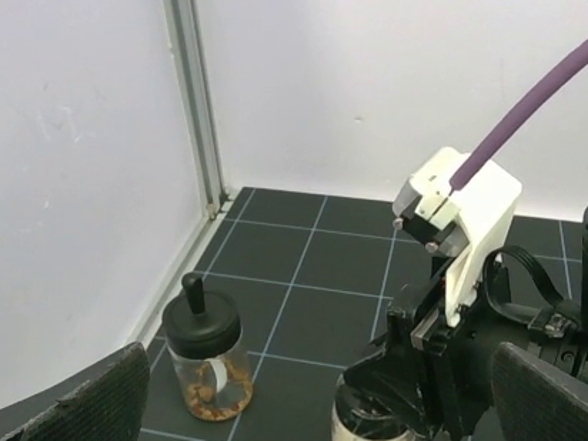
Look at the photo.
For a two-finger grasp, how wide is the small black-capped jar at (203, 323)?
about 5.8 cm
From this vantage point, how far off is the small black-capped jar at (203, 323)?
about 44.9 cm
